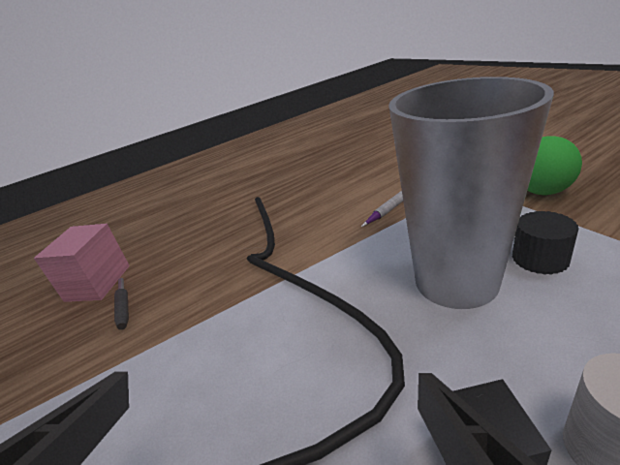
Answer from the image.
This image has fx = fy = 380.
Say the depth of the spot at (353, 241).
27.9 centimetres.

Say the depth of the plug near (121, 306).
24.7 centimetres.

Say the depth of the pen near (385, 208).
29.8 centimetres.

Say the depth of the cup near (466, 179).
15.9 centimetres.

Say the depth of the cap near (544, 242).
20.9 centimetres.

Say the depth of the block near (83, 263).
25.7 centimetres.

